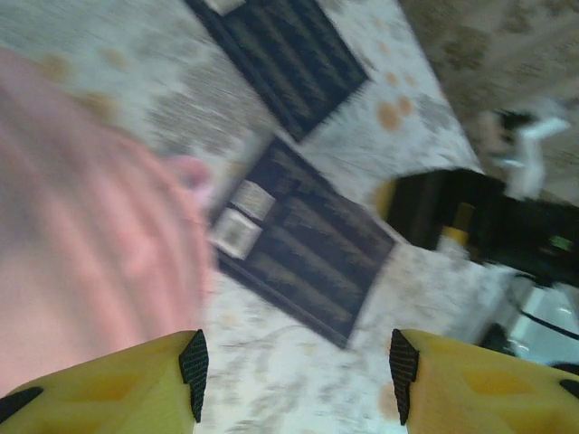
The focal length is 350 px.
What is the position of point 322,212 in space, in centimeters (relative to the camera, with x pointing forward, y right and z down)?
(34.6, 2.9, -0.5)

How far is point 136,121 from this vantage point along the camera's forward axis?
11.13 inches

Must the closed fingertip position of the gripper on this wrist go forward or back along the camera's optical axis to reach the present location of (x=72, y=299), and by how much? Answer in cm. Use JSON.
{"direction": "forward", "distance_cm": 7.3}

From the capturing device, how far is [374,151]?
0.421 meters

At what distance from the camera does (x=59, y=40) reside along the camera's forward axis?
0.263 meters

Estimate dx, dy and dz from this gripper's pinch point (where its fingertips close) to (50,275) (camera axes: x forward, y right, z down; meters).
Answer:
(0.066, -0.113, -0.008)

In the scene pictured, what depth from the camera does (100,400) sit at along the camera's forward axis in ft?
0.213

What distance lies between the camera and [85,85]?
26.7 centimetres

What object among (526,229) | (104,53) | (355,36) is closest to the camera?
(526,229)

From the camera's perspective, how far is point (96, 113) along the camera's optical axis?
26.8cm

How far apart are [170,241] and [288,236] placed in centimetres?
13.4

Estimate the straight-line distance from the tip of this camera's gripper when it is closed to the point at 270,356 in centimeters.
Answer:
23.6

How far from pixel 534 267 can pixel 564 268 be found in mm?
17

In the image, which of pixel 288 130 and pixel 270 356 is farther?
pixel 288 130

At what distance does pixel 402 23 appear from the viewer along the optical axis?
491 millimetres

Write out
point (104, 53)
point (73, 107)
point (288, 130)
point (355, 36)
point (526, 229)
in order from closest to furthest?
point (73, 107) < point (526, 229) < point (104, 53) < point (288, 130) < point (355, 36)

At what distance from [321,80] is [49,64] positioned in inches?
9.54

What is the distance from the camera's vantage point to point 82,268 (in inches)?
6.86

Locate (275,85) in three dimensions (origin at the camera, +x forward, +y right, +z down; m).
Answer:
(0.346, -0.017, -0.130)

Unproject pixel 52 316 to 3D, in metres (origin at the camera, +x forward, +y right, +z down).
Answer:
(0.157, -0.108, 0.045)

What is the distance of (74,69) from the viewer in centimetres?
26.5

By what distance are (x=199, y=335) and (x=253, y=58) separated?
0.311 meters

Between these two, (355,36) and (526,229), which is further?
(355,36)

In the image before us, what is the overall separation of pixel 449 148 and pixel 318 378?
14.26 inches

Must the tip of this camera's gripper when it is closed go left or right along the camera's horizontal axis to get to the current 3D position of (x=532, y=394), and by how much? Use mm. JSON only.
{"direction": "right", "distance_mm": 39}

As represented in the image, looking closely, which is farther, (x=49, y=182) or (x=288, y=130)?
(x=288, y=130)

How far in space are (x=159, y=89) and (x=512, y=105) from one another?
0.504m
